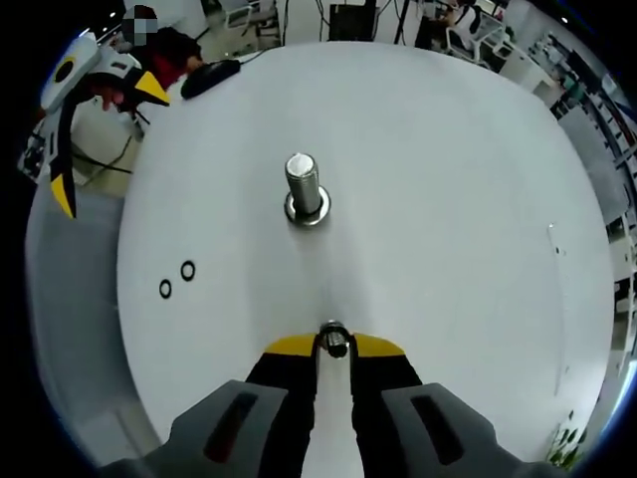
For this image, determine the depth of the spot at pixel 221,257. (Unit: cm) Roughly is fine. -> around 17 centimetres
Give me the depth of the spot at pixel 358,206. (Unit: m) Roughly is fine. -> around 0.18 metres
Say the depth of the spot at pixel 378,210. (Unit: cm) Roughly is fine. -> around 18 centimetres
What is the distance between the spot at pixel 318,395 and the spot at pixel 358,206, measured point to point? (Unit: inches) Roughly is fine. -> around 6 inches
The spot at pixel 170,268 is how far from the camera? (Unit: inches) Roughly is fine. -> around 6 inches
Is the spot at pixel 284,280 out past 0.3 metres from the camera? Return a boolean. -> false
